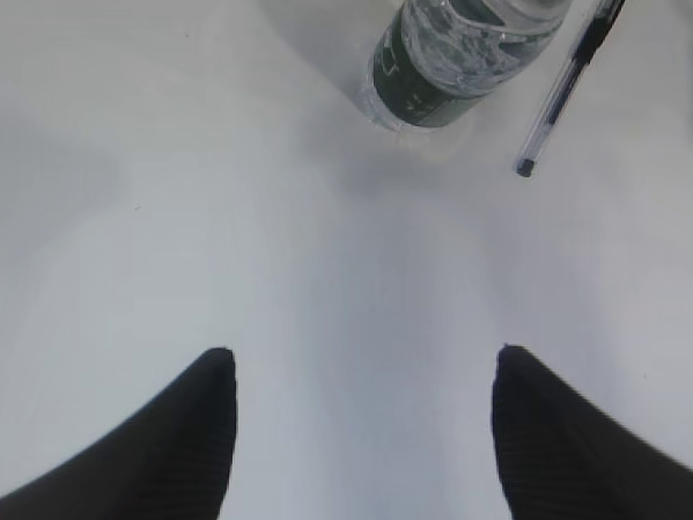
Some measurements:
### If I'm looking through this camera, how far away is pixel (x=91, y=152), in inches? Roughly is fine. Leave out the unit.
12

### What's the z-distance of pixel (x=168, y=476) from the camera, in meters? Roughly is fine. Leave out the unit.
0.08

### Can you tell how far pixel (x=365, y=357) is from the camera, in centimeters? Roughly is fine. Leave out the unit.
32

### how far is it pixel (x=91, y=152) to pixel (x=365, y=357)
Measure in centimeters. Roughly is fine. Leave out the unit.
18

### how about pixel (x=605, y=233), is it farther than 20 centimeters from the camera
yes

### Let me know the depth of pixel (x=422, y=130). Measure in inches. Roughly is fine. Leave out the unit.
12

